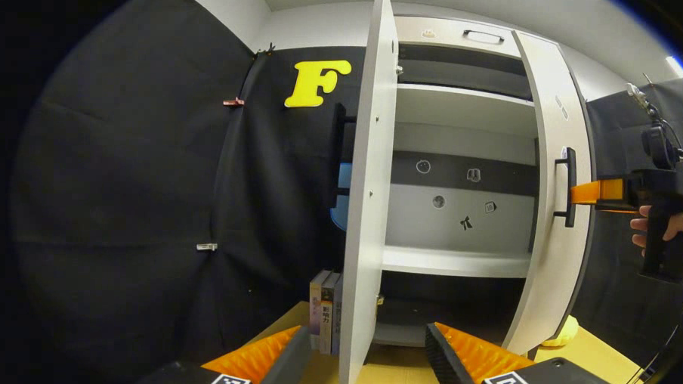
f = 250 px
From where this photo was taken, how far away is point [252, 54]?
~104.5 centimeters
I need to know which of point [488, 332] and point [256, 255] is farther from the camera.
Point [256, 255]
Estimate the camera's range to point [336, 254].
~90.9 centimeters
